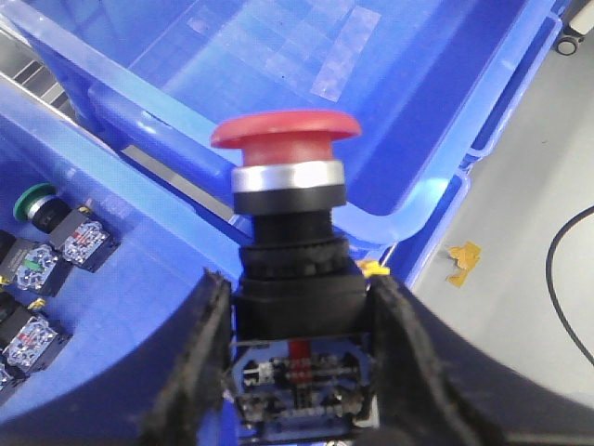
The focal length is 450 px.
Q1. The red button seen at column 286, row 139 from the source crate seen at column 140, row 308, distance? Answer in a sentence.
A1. The distance is about 31.2 cm.

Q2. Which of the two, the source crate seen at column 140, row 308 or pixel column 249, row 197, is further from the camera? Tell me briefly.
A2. The source crate seen at column 140, row 308, by depth.

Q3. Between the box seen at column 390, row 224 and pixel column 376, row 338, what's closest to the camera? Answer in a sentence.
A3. That's pixel column 376, row 338.

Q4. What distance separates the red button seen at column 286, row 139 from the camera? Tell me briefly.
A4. Depth: 10.6 cm.

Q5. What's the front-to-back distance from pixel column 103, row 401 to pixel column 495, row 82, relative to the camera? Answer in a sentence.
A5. My estimate is 21.7 cm.

